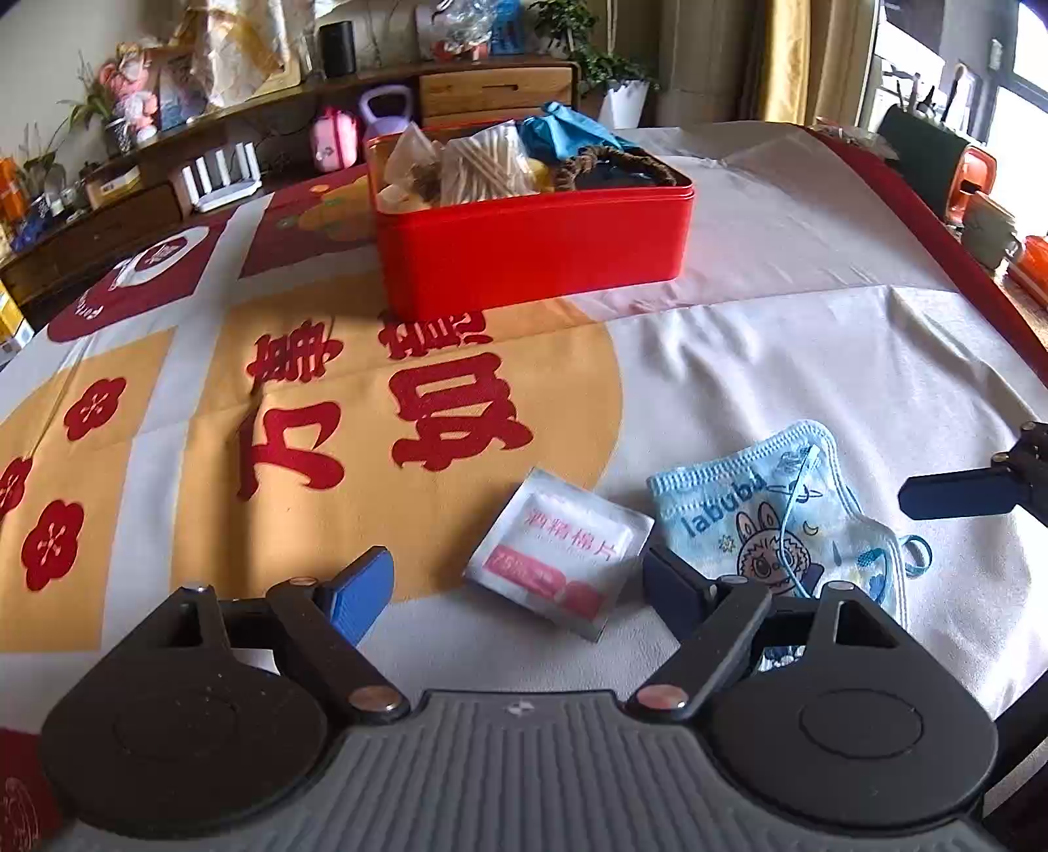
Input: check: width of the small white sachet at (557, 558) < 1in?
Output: no
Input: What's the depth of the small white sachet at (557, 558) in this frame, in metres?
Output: 0.152m
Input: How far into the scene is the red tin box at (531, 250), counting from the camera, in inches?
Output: 9.3in
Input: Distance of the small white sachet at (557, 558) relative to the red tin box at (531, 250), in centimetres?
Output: 15.7cm
